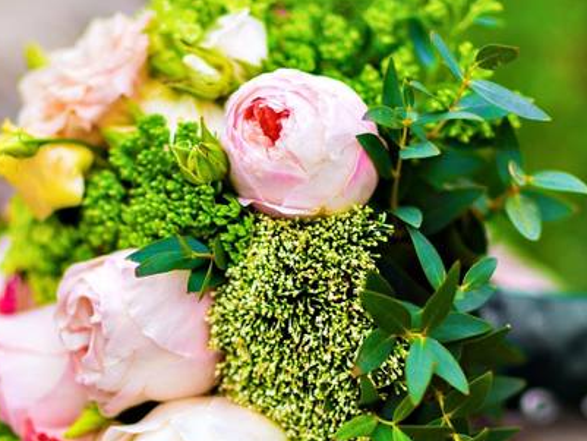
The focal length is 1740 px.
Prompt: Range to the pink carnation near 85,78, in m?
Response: 0.530

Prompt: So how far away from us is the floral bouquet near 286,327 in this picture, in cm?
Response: 50.2

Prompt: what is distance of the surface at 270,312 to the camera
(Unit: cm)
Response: 49.9

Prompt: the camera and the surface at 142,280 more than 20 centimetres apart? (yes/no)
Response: yes

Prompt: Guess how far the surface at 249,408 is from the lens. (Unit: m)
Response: 0.508

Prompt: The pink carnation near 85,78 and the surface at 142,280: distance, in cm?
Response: 7.3

